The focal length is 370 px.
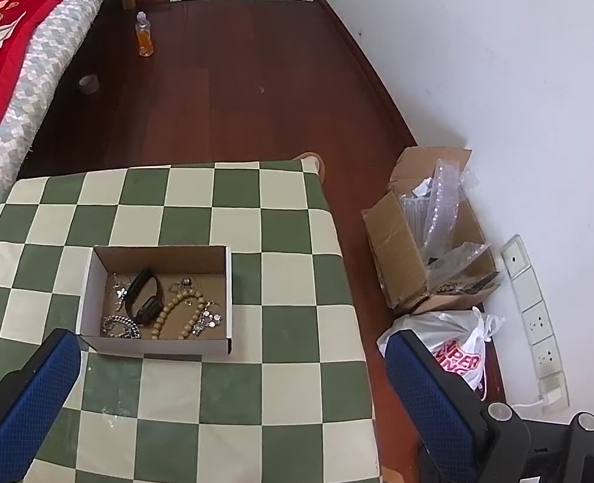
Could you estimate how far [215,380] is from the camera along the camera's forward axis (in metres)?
0.413

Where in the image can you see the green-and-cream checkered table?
(283, 395)

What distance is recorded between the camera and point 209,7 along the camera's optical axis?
181.1 cm

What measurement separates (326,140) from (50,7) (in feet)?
3.565

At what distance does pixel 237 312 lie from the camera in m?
0.463

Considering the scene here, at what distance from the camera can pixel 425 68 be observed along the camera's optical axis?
1.106 metres

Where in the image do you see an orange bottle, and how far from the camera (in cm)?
[144, 36], 136.3 cm

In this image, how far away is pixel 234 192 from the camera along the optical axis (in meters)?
0.563

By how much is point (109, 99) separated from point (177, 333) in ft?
4.025

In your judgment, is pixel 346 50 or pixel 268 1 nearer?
pixel 346 50

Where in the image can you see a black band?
(141, 295)

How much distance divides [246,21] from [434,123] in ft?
4.075

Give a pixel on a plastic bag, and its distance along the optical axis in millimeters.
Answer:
(455, 356), 710 millimeters

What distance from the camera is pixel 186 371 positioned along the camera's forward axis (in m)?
0.412

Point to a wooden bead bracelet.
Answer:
(180, 308)

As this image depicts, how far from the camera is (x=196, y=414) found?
38.7 centimetres

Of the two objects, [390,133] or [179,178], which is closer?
[179,178]

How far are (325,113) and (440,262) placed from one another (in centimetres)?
75.6

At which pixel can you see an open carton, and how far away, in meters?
[425, 234], 0.989 meters

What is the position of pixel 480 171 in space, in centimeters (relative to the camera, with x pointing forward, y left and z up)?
(92.3, -51.8, 18.4)

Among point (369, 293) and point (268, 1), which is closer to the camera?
point (369, 293)

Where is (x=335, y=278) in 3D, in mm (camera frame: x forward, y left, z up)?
(515, -55, -52)

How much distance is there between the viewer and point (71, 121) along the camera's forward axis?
1.166 meters
